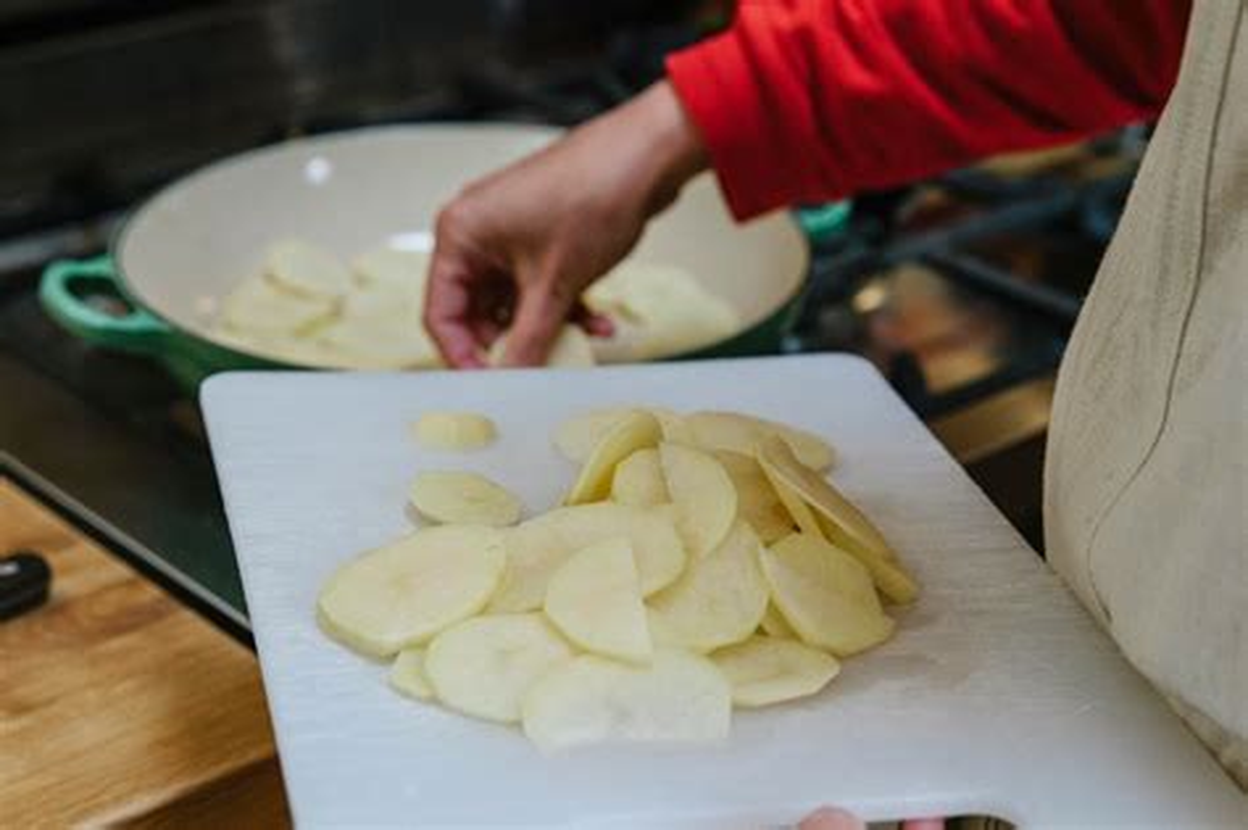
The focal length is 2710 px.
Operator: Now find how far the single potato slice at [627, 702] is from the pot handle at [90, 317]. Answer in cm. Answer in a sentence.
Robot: The distance is about 39.5 cm.
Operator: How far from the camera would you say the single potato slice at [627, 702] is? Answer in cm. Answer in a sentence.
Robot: I'd estimate 94.3 cm.
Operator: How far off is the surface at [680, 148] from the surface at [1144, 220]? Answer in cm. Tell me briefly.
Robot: approx 33.7 cm
